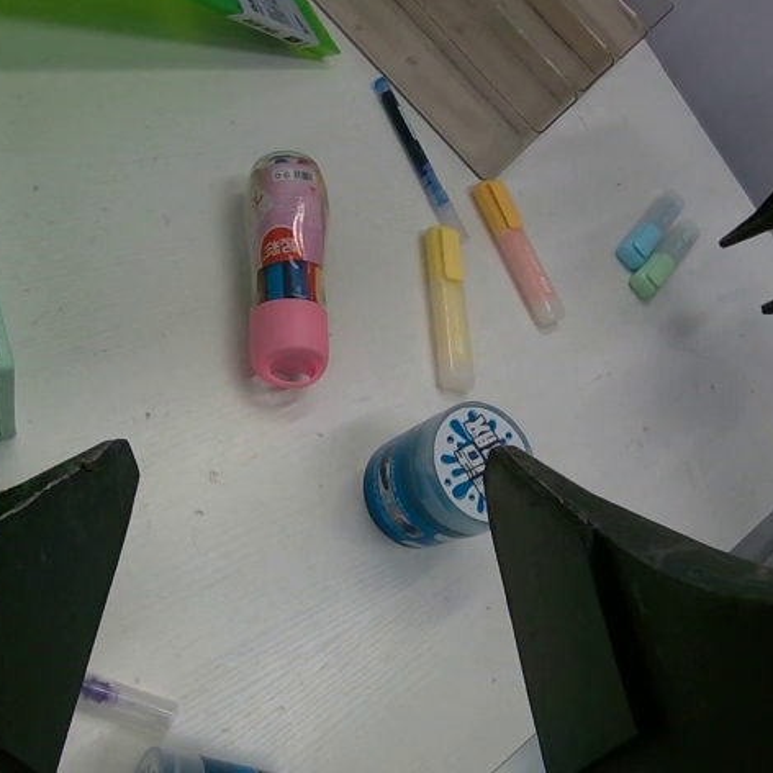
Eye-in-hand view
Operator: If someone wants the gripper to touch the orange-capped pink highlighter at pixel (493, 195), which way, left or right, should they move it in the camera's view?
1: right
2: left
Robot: 1
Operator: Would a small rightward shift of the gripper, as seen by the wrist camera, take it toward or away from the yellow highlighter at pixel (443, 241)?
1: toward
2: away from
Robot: 1
